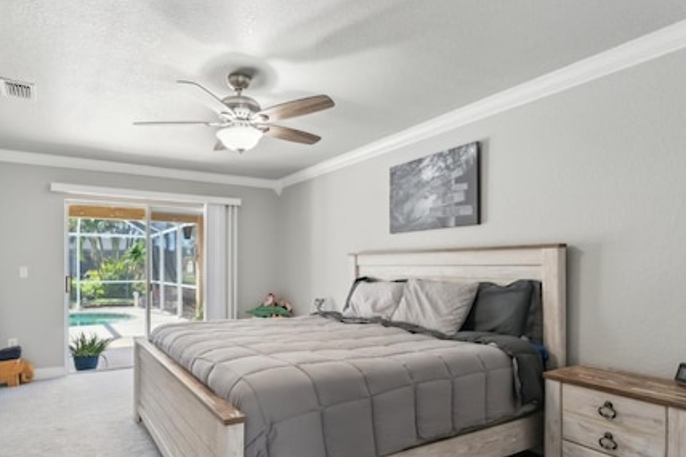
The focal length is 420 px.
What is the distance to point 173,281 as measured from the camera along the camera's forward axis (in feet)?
18.8

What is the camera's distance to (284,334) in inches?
107

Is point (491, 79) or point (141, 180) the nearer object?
point (491, 79)

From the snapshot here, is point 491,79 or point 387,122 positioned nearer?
point 491,79

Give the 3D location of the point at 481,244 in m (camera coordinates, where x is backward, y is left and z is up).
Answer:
(-3.41, -1.01, -0.14)

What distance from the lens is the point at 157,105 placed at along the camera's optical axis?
3.07 metres

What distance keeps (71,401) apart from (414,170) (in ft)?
12.2

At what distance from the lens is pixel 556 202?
9.91 feet

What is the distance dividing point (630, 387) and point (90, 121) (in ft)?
13.2

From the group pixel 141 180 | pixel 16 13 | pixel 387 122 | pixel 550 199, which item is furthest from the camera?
pixel 141 180

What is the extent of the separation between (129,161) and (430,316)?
12.1 ft

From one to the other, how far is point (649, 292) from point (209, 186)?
14.8 ft

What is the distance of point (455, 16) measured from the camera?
2306 millimetres

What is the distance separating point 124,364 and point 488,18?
5021 millimetres

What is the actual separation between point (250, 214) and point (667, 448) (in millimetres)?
4712

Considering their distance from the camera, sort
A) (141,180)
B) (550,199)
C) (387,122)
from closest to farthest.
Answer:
1. (550,199)
2. (387,122)
3. (141,180)

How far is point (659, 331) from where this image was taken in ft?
8.18

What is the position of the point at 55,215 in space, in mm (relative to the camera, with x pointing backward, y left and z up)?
(-4353, 3234, 146)

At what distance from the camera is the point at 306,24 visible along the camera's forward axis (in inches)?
88.4

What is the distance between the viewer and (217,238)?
5417mm

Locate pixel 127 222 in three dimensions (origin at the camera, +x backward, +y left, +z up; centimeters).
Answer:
(-504, 274, 8)

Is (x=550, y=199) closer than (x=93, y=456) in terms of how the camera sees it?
No

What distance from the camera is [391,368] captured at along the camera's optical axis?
201 cm
